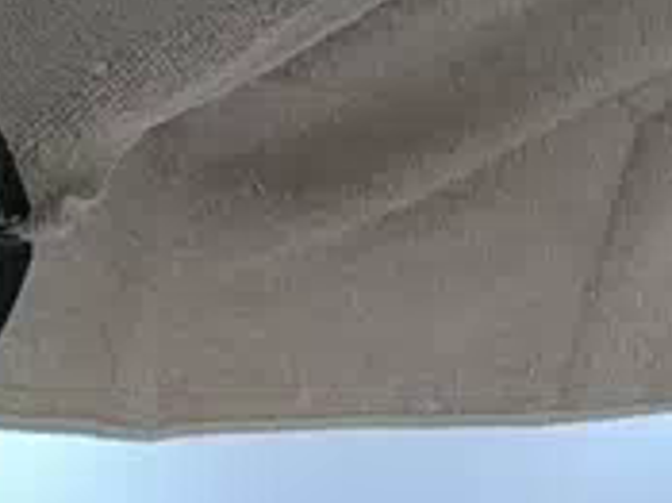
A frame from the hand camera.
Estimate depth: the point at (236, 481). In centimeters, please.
roughly 37.7 centimeters
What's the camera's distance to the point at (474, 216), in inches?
roughly 13.2 inches
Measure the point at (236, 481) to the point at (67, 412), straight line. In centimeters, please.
roughly 8.6 centimeters
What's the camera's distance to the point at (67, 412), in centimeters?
roughly 33.4 centimeters
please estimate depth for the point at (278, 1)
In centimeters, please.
roughly 25.9 centimeters
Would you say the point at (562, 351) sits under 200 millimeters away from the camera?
no
